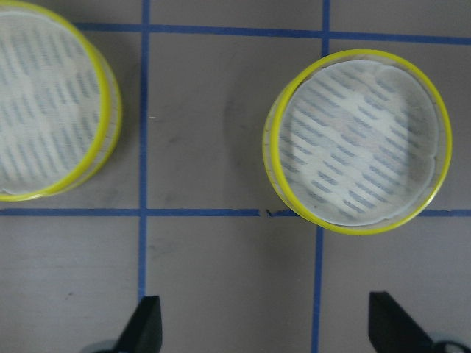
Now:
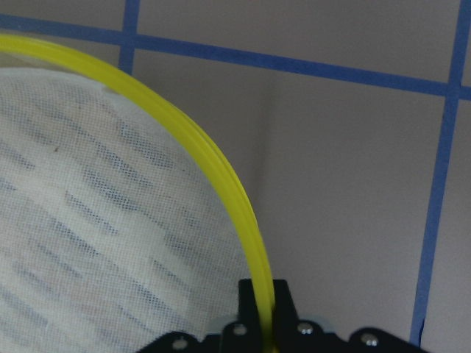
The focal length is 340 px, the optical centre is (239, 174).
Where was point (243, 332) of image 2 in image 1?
on the gripper
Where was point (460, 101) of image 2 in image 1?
out of view
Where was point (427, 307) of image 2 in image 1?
out of view
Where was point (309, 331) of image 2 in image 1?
on the gripper
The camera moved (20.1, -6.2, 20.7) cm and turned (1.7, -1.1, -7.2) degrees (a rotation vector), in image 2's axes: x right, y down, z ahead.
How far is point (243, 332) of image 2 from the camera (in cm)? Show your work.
In image 1: it moves with the camera, so can't triangulate
Depth by eye ≈ 11.2 cm
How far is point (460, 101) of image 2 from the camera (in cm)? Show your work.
In image 1: out of view, so can't triangulate
Depth by eye ≈ 24.7 cm
